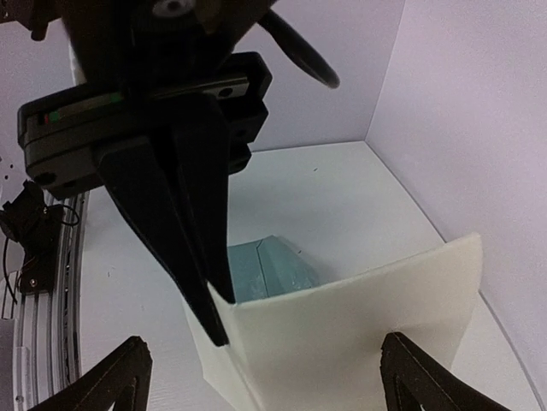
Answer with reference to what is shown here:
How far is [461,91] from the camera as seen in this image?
0.45m

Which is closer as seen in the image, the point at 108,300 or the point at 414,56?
the point at 108,300

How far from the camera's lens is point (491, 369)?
1.167 ft

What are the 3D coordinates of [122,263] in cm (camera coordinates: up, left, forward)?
(-9.8, 24.8, 45.7)

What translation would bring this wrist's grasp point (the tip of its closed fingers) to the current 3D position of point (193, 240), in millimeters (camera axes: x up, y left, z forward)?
(41, 24, 2)

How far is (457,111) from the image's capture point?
47.3 centimetres

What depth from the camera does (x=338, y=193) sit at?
2.038 feet

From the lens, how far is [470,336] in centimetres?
40.3

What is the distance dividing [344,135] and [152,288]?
0.59m

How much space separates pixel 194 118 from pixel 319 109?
621 millimetres

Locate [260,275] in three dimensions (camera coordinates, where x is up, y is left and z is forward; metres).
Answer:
(-0.112, 0.012, 0.470)

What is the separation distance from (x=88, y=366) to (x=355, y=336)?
0.42 meters

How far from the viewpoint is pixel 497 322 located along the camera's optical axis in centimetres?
42.9

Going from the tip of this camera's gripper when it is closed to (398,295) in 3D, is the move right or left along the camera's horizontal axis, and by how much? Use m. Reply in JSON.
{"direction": "right", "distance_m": 0.046}

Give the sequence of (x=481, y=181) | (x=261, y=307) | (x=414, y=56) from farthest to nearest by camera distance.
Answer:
1. (x=414, y=56)
2. (x=481, y=181)
3. (x=261, y=307)

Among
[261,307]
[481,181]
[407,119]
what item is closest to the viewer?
[261,307]

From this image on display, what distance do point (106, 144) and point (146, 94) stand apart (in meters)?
0.02

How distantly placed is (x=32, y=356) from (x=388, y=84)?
0.90 metres

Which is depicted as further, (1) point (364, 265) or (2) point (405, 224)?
(2) point (405, 224)

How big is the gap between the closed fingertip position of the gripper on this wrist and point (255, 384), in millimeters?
13

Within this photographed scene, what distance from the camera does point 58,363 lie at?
0.31 meters

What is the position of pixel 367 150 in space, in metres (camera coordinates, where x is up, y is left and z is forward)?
(0.150, -0.270, 0.751)

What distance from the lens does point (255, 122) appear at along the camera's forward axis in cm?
13.4

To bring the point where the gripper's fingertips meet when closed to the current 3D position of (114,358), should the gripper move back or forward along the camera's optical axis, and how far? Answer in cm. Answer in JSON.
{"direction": "back", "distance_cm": 1.9}

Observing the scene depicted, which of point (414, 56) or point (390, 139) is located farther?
point (390, 139)

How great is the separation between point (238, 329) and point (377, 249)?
0.49 meters

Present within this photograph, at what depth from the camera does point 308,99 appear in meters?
0.64
